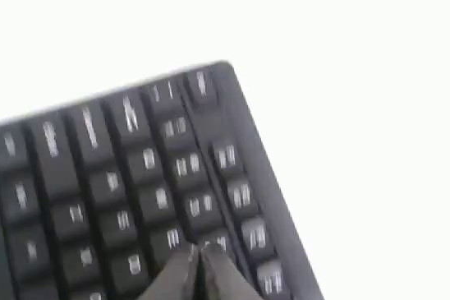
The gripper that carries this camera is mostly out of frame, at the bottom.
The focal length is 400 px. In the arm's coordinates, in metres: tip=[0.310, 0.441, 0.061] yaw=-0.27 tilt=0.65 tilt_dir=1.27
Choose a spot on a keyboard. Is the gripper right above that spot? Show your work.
Keyboard: pixel (85, 191)
Spot straight below the gripper: (189, 296)
Gap right in the image ≈ -0.048 m
Gap up in the image ≈ 0.045 m
Image right, in the arm's axes = (cos(yaw), sin(yaw)) = (cos(-0.27), sin(-0.27)) = (0.964, -0.267)
Image up, in the arm's axes = (-sin(yaw), cos(yaw)) = (0.267, 0.964)
Move = gap right * image right + gap up * image up = -0.048 * (0.964, -0.267) + 0.045 * (0.267, 0.964) = (-0.034, 0.056) m
Goal = tip + move = (0.310, 0.441) + (-0.034, 0.056) = (0.276, 0.497) m
Distance to move = sqrt((-0.034)^2 + 0.056^2) = 0.066 m
Lined up (within 0.02 m)? 0.066 >= 0.02, so no
